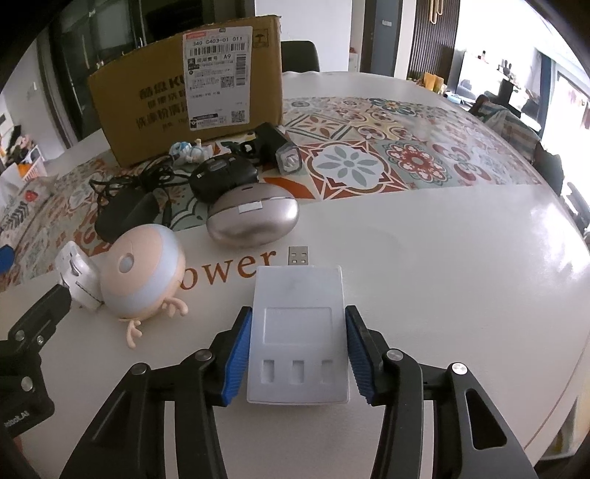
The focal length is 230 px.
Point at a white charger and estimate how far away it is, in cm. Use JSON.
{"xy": [298, 363], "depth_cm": 9.7}
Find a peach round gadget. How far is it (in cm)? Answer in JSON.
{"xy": [142, 270], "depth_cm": 10.9}
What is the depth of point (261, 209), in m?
0.137
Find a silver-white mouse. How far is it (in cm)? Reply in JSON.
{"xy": [257, 213], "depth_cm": 13.6}
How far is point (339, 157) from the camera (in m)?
0.221
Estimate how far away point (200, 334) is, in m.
0.121
